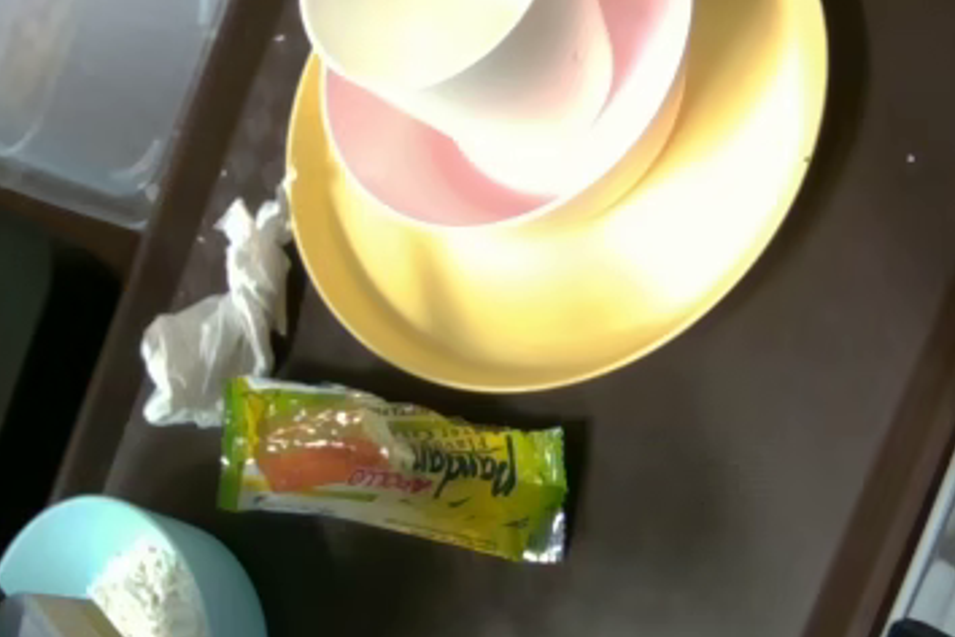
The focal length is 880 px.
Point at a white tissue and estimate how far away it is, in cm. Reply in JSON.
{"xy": [206, 344], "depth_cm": 32.5}
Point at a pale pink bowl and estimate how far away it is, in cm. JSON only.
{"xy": [441, 184], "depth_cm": 29.2}
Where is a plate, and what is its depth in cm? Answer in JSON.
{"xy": [519, 309], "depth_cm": 29.4}
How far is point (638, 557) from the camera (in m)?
0.267
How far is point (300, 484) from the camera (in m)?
0.319
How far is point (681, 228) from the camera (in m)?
0.270
